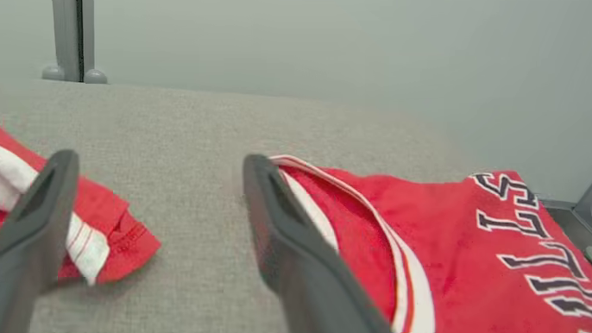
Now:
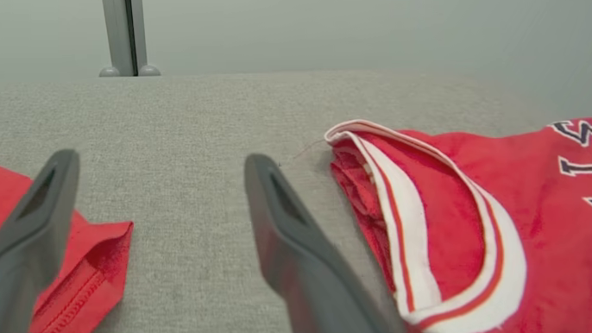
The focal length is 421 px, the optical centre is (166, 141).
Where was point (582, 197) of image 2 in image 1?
[495, 254]
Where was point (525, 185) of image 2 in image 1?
[442, 237]
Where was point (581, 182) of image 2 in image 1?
[496, 238]
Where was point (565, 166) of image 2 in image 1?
[482, 220]
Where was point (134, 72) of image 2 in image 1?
[79, 75]
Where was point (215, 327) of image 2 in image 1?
out of view
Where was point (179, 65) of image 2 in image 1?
[126, 72]
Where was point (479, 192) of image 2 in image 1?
[396, 242]
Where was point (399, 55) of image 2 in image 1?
[343, 85]
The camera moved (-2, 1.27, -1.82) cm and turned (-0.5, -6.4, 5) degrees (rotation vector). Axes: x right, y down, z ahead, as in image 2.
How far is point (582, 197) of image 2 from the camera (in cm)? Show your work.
Same point in image 1: (495, 254)
Lens distortion: too large to triangulate
Depth ~ 23.2 cm
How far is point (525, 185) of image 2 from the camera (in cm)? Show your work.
Same point in image 1: (442, 237)
Lens distortion: too large to triangulate
Depth ~ 23.8 cm
